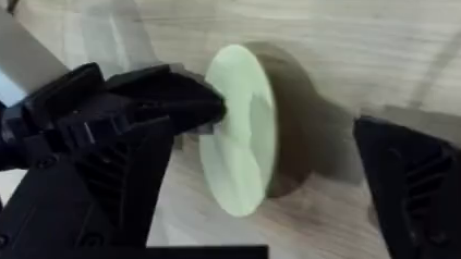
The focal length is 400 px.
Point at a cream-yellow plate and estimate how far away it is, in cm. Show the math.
Location: (240, 148)
Endpoints: (238, 46), (238, 216)
Span in pixels = 216 - 46 = 170 px
Actual span ≈ 11.2 cm
Depth = focal length * actual span / span in pixels = 400 * 11.2 / 170 = 26.4 cm
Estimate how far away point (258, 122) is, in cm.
25.1
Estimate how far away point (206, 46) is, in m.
0.312
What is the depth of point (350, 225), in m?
0.248
